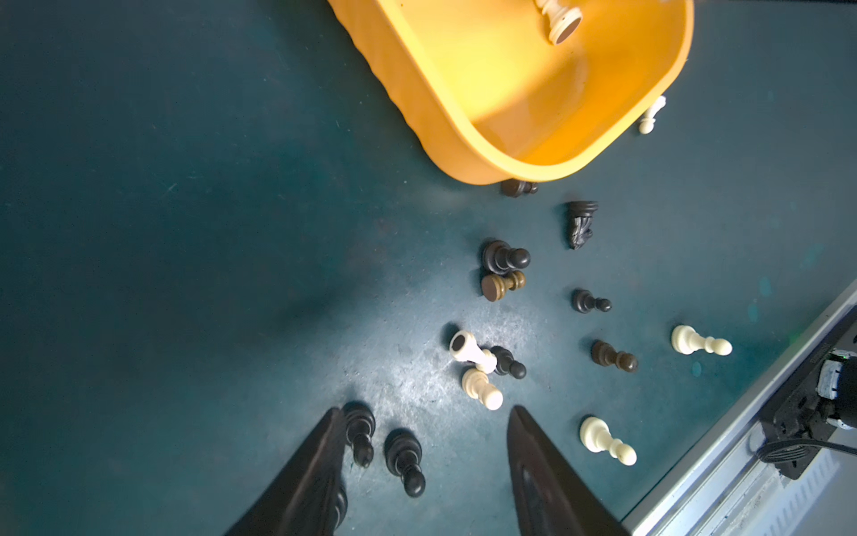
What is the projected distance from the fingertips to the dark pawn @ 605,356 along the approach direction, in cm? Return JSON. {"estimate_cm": 9.6}
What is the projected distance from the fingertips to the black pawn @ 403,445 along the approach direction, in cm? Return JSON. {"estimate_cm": 4.3}
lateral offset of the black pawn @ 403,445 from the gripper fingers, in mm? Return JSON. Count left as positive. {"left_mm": 12}
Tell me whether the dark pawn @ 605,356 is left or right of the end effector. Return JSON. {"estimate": "right"}
